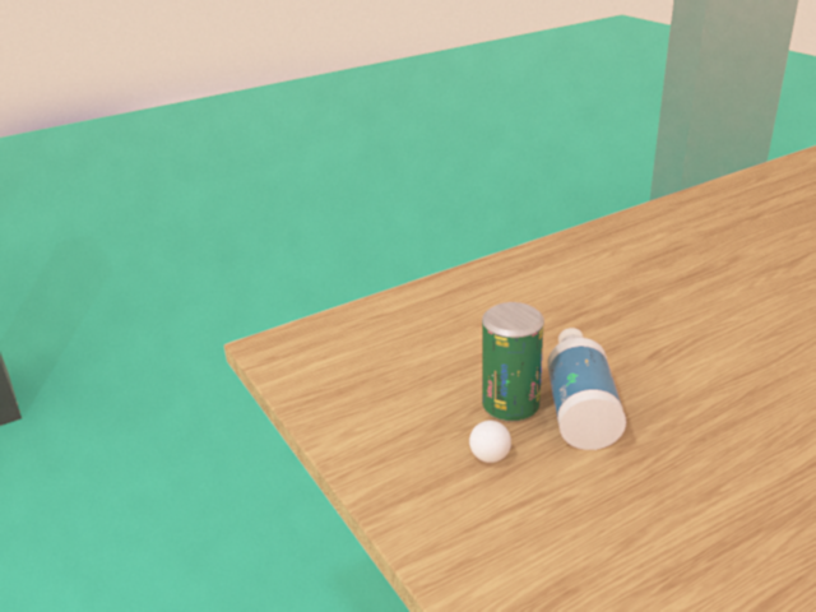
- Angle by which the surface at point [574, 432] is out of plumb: 0 deg
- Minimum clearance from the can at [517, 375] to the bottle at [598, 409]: 1 centimeter
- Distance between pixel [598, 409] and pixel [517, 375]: 9 centimeters
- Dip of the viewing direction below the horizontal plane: 31 deg
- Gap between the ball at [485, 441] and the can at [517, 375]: 4 centimeters
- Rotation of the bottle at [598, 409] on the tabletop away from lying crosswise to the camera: 88 deg
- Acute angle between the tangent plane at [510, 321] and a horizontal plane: 0 deg
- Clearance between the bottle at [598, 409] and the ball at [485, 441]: 5 centimeters
